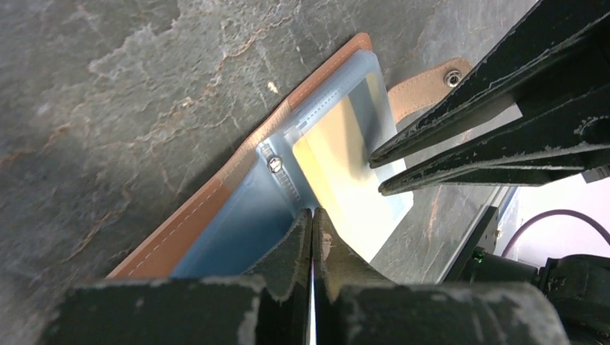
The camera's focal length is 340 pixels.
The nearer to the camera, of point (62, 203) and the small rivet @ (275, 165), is point (62, 203).
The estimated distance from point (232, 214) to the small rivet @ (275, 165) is 2.5 centimeters.
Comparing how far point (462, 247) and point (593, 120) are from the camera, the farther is point (462, 247).
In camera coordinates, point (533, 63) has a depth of 10.7 centimeters.
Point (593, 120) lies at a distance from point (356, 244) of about 10.6 centimeters.
